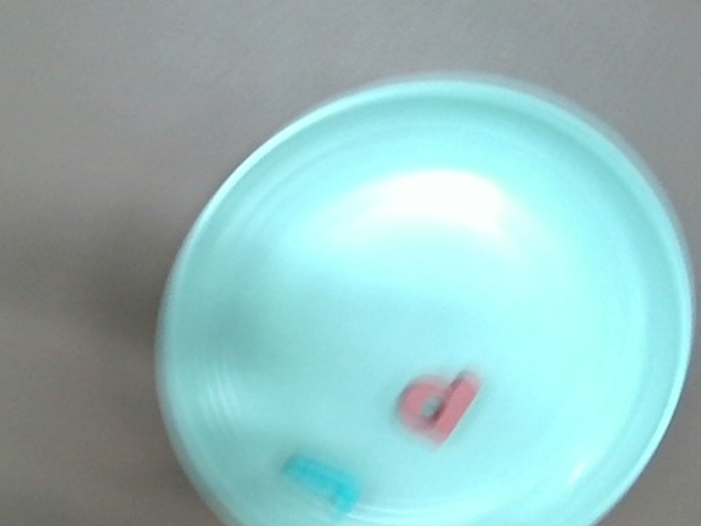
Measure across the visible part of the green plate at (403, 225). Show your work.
Real size ≈ 19.4 cm
Edge pixels: (212, 198), (642, 468)
Apparent size = √((642 - 212)² + (468 - 198)²) = 508 px
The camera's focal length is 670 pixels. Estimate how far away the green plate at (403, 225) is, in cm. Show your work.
Distance from the camera = focal length × real size / apparent size = 670 × 19.4 / 508 = 25.6 cm
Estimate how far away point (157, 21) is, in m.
0.24
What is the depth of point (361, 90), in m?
0.24
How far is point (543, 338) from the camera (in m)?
0.27
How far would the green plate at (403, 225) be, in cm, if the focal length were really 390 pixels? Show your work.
Distance from the camera = focal length × real size / apparent size = 390 × 19.4 / 508 = 14.9 cm
